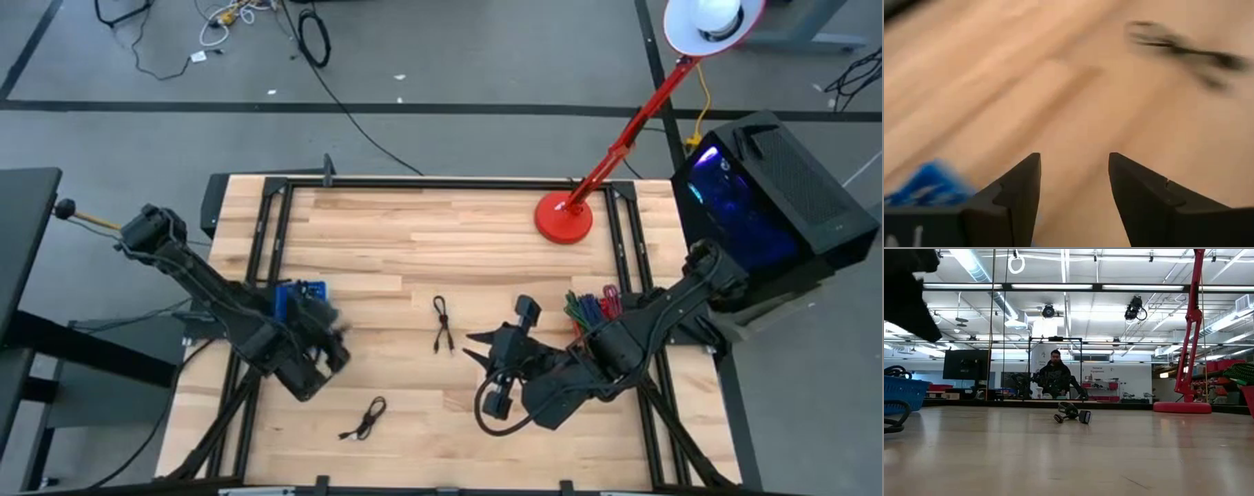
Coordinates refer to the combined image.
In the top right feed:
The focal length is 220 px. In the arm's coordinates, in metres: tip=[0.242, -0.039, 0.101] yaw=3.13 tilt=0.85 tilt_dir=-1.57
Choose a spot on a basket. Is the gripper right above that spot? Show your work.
Basket: pixel (928, 186)
Going straight down, the gripper lands at: (1069, 203)
Error right in the picture ≈ -0.115 m
Error up in the picture ≈ 0.006 m
Picture right, in the arm's axes = (cos(yaw), sin(yaw)) = (cos(3.13), sin(3.13)) = (-1.000, 0.012)
Picture up, in the arm's axes = (-sin(yaw), cos(yaw)) = (-0.012, -1.000)
Move = error right × picture right + error up × picture up = -0.115 × (-1.000, 0.012) + 0.006 × (-0.012, -1.000) = (0.115, -0.007) m
Goal = tip + move = (0.242, -0.039) + (0.115, -0.007) = (0.357, -0.046) m
Length of the move = √(0.115² + (-0.007)²) = 0.115 m
Lined up (within 0.02 m)? 0.115 ≥ 0.02, so no
